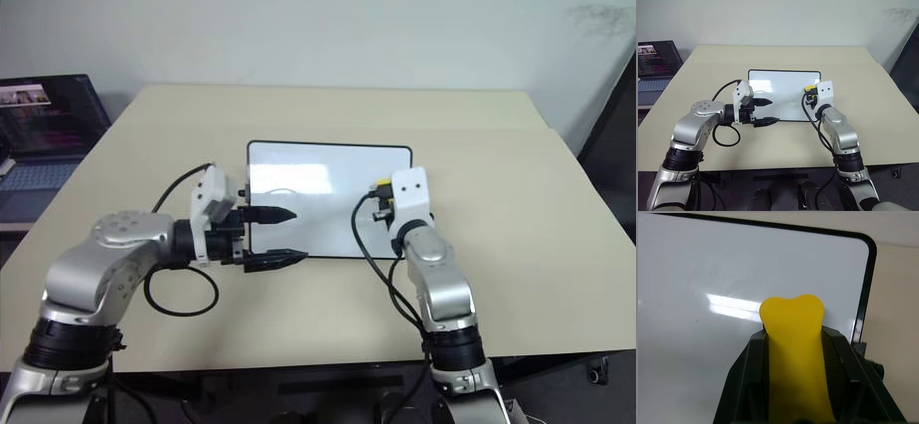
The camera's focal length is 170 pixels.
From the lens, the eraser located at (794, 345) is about 8.8cm away.
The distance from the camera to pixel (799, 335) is 9.0cm.
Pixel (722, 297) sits 11.8cm from the camera.
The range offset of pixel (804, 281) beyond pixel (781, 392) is 2.7cm.
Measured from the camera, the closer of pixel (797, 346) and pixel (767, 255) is pixel (797, 346).
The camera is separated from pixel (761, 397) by 6.4cm.
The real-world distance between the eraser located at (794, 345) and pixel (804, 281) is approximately 4.6cm.
